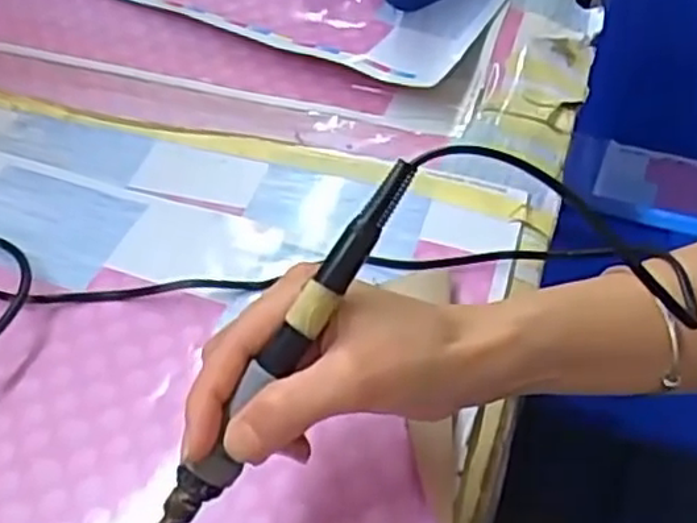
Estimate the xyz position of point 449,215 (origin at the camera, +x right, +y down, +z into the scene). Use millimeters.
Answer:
(60, -28, 478)

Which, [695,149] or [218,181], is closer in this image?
[218,181]

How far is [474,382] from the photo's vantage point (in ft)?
1.097

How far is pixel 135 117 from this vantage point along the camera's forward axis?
562mm

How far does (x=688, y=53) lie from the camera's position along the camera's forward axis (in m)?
0.967

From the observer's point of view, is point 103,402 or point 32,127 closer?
point 103,402

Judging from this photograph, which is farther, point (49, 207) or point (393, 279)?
point (49, 207)

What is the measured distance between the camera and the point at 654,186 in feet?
3.586

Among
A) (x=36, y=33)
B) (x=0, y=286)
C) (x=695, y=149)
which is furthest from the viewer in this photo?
(x=695, y=149)

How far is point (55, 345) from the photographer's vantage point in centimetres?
45.0

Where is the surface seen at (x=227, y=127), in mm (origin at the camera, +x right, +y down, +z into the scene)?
(-81, -91, 546)

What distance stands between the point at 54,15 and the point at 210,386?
43.5cm

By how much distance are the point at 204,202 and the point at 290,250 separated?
7.1 centimetres

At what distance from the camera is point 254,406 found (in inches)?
11.90

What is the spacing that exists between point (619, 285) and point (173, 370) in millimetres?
226

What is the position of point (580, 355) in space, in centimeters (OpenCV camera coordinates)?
(10.0, 3.9, 35.1)

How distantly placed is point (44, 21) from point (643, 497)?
78.0 centimetres

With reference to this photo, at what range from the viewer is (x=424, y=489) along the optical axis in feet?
1.257

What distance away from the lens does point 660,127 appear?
1.045 m

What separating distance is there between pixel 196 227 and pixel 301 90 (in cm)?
13.6

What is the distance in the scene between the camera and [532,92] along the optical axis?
1.792 feet

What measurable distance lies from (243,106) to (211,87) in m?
0.034

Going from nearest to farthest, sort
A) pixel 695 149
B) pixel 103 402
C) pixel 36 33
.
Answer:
1. pixel 103 402
2. pixel 36 33
3. pixel 695 149
